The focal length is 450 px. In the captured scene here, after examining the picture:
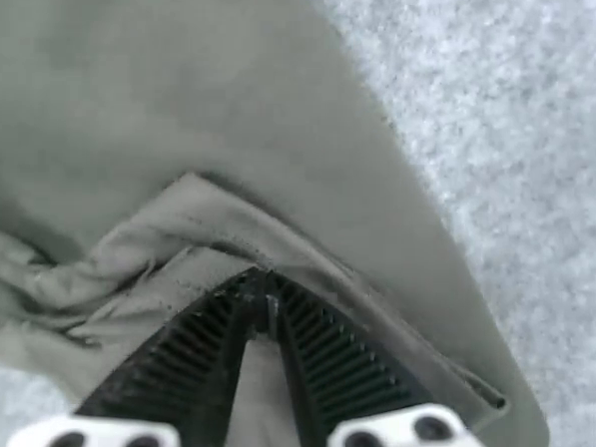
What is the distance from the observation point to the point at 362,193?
0.122 m

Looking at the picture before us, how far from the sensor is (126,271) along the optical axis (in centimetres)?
12.7

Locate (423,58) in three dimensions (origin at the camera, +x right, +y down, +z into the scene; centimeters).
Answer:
(3.2, -4.1, 11.4)

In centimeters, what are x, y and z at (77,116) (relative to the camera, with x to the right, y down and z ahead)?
(-5.4, -2.6, 11.1)

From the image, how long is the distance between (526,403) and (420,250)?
6.6 cm

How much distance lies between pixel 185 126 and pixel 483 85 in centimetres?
7.7

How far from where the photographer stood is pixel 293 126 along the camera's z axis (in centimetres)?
11.4

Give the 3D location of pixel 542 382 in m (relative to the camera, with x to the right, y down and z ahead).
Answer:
(0.085, 0.055, 0.157)

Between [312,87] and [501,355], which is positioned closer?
[312,87]

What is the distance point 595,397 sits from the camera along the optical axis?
16.2cm

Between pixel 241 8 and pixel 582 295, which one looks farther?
pixel 582 295

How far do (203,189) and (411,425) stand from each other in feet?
0.241

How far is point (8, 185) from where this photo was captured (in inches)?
4.64

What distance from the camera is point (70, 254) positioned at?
127 mm

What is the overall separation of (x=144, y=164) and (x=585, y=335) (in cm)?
14.9

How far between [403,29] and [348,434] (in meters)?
0.091

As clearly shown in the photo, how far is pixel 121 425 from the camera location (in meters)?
0.076

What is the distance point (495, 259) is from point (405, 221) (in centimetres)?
3.4

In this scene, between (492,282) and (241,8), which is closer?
(241,8)

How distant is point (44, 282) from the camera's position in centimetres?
12.7

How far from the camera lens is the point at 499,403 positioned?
0.470ft
